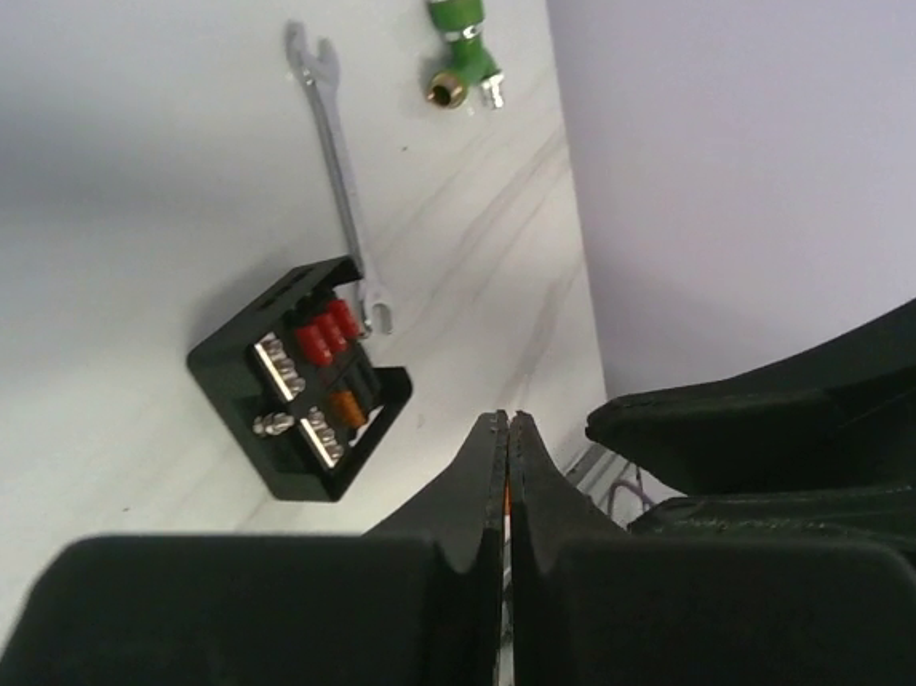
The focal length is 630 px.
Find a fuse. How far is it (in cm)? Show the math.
Pixel: (310, 341)
Endpoints: (304, 327), (323, 365)
Size in pixels = √((323 − 304)² + (365 − 327)²) = 42 px
True size ≈ 1.9 cm
Distance = focal length × true size / size in pixels = 630 × 1.9 / 42 = 28.5 cm
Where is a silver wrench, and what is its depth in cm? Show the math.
Pixel: (314, 69)
Endpoints: (303, 26), (389, 333)
Size in pixels = √((389 − 303)² + (333 − 26)²) = 319 px
True size ≈ 17.5 cm
Distance = focal length × true size / size in pixels = 630 × 17.5 / 319 = 34.6 cm
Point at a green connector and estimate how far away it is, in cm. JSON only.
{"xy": [456, 2], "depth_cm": 45.1}
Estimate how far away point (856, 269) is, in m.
0.680
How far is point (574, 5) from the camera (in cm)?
72.6
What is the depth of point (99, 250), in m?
0.226
